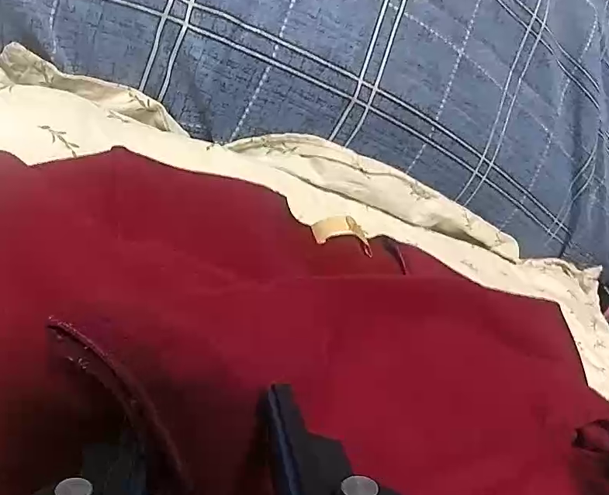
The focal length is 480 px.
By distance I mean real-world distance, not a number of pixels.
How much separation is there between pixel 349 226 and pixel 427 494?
17.8cm

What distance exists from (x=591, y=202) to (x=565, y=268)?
0.300 feet

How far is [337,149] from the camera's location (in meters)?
0.354

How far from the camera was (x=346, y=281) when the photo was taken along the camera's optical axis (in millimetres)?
245

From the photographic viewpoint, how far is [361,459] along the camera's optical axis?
17.0cm

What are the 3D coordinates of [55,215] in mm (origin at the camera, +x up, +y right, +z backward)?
(13, -91, -161)

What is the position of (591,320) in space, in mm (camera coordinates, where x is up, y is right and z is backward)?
(-83, 366, -520)

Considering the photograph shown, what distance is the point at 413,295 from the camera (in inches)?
10.67

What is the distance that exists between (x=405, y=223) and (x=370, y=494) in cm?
33.4

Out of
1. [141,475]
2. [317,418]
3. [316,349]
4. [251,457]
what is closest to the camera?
[141,475]

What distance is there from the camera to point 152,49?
0.277 m

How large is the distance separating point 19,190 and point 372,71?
0.275 m

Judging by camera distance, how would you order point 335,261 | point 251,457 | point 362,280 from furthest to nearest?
point 335,261 > point 362,280 > point 251,457

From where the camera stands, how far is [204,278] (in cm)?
19.7

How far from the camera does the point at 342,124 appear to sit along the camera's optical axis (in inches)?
14.21

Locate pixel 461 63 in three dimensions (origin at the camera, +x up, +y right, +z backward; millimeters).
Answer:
(158, 142, -381)

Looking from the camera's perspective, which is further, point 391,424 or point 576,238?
point 576,238

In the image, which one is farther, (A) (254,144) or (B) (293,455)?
(A) (254,144)

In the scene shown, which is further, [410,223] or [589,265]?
[589,265]

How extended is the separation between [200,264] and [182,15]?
0.174m

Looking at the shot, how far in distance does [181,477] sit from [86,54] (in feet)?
0.865

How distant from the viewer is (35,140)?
8.53 inches

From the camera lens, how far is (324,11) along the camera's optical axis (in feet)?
1.038
